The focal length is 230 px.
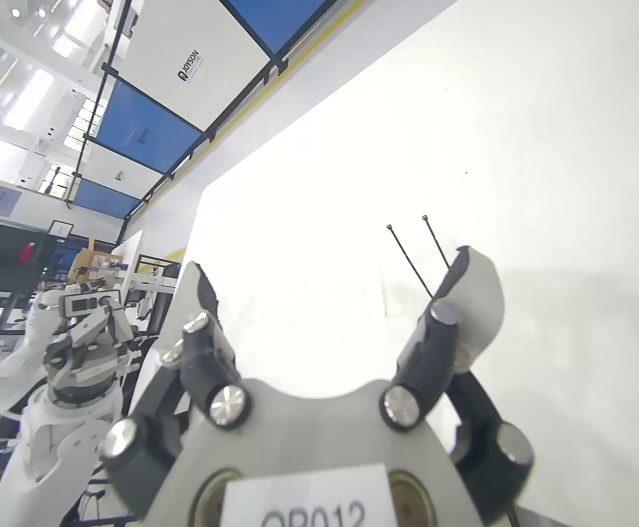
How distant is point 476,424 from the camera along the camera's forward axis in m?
0.072

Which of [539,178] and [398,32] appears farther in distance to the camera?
[398,32]

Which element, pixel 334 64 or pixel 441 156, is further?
pixel 334 64

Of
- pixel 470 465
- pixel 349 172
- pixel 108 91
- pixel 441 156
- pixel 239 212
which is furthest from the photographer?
pixel 108 91

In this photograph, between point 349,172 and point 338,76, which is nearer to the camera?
point 349,172

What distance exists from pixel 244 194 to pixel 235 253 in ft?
0.540

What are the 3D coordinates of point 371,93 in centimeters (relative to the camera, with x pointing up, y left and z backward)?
(28.0, -6.7, -40.4)

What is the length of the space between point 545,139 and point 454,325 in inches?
10.20

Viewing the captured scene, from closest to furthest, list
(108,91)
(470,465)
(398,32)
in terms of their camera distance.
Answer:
1. (470,465)
2. (398,32)
3. (108,91)

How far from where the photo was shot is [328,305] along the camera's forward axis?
12.91 inches

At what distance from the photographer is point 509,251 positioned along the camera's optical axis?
0.693ft

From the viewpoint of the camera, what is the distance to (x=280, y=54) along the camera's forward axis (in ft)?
7.459

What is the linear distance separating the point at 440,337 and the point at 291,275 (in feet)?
1.123

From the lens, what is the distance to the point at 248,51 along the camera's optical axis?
89.36 inches

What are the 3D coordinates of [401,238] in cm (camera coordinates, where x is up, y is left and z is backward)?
(1.0, -8.5, -28.6)

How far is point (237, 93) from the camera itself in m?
2.609

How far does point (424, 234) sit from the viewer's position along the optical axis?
0.881 ft

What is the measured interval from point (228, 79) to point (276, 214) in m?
2.891

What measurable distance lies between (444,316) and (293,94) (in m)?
2.512

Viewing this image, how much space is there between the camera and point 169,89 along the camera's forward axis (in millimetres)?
2474

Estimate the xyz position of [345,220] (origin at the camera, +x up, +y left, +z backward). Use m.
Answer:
(0.041, -0.017, -0.356)

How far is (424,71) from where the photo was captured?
1.127 ft

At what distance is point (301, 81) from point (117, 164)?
10.065 ft
